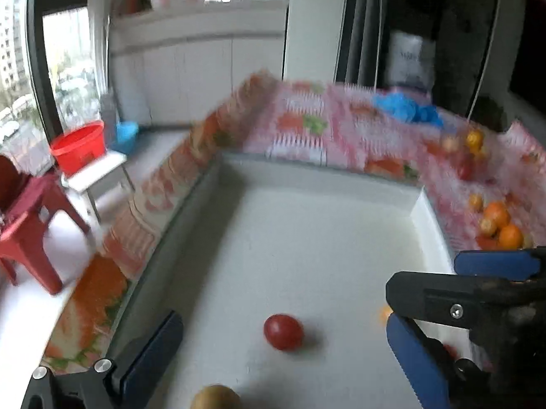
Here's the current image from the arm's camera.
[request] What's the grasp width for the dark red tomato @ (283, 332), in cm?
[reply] 2.3
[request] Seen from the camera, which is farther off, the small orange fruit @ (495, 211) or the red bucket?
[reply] red bucket
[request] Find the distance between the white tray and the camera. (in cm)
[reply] 20.8
